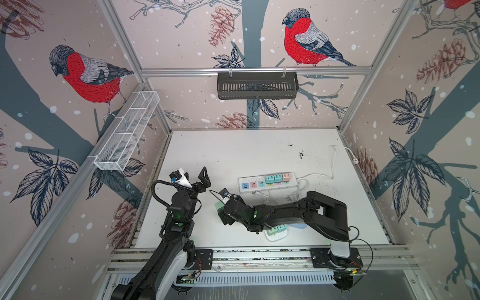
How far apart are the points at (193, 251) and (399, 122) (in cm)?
98.2
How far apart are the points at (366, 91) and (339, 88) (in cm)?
13.8
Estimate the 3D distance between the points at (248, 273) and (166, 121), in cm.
99.6
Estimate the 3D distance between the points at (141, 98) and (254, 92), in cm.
60.0
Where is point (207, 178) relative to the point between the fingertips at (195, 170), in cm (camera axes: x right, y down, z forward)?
6.3, 2.6, -4.4
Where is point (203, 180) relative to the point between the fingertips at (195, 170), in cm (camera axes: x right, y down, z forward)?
5.1, 2.8, -8.1
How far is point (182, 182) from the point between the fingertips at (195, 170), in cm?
10.8
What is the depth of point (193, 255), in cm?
67.9
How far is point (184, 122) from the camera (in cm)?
123.7
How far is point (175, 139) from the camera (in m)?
1.209
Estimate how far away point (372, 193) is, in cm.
98.2
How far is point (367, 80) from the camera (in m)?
0.971
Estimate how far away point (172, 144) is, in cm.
116.9
